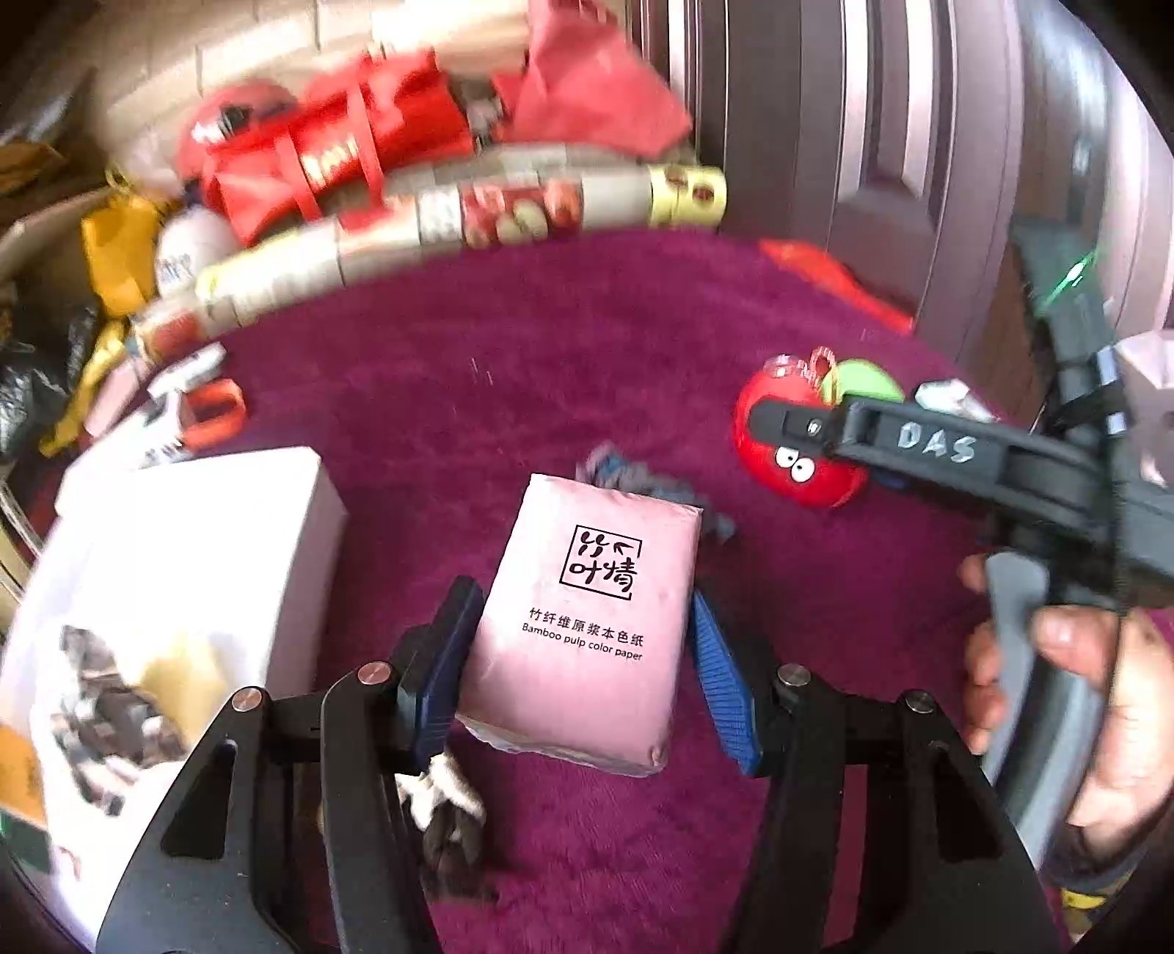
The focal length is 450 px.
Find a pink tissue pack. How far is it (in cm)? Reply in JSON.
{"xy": [572, 664], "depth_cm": 9.3}
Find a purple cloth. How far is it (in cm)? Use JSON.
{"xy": [442, 382], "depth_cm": 29.9}
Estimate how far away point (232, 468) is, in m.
0.178
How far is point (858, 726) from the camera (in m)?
0.063
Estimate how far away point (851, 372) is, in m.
0.168
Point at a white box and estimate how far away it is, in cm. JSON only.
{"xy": [279, 514], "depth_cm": 15.8}
